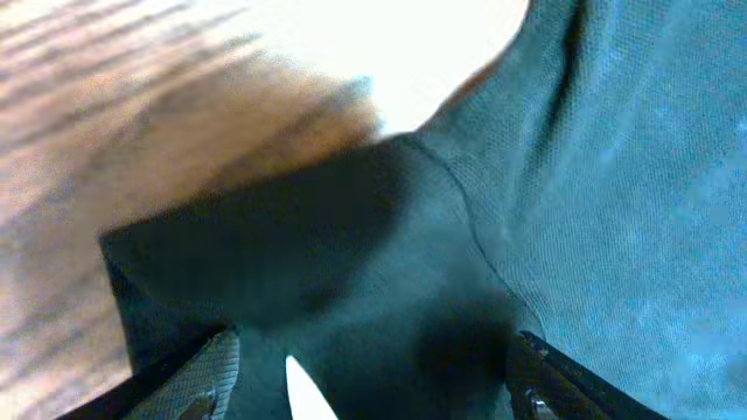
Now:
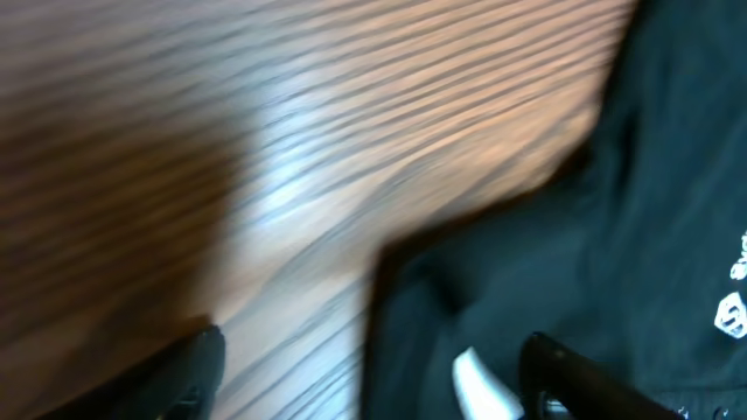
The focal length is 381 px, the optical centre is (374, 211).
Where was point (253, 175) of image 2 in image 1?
out of view
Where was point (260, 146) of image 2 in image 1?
out of view
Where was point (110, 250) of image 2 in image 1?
out of view
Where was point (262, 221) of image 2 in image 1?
out of view
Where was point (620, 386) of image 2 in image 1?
on the gripper
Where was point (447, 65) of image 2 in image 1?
out of view
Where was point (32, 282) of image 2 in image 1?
out of view
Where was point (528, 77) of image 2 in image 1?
out of view
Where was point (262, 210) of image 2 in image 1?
out of view
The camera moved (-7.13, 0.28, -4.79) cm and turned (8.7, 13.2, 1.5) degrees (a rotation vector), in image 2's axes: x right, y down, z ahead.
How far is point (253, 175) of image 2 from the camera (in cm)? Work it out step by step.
Same point in image 1: out of view, so can't triangulate
Estimated depth ≈ 10.1 cm
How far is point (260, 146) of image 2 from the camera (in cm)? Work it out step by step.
Same point in image 1: out of view, so can't triangulate
Estimated depth ≈ 10.0 cm
